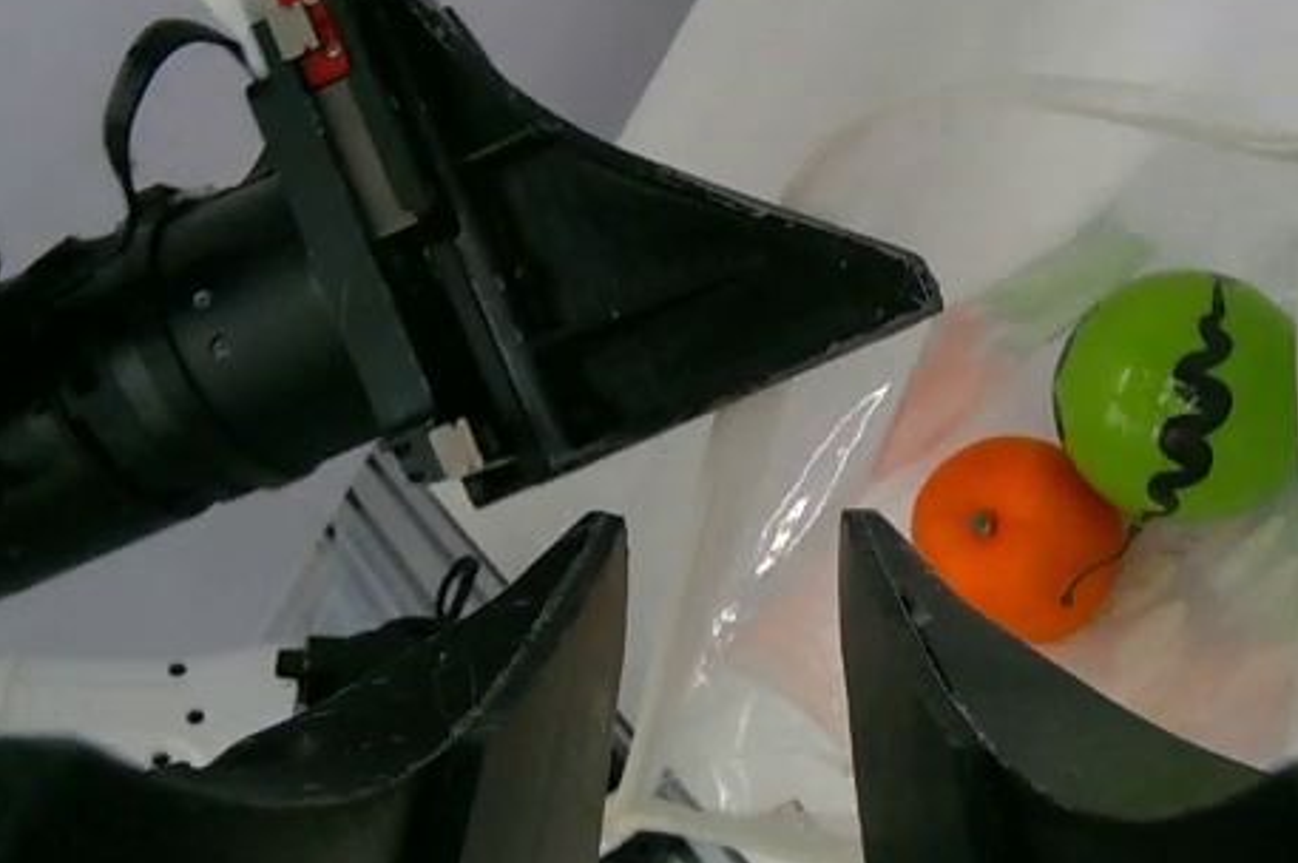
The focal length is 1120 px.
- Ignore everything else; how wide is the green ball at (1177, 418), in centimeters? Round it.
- 7cm
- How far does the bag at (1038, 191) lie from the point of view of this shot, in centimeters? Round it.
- 49cm
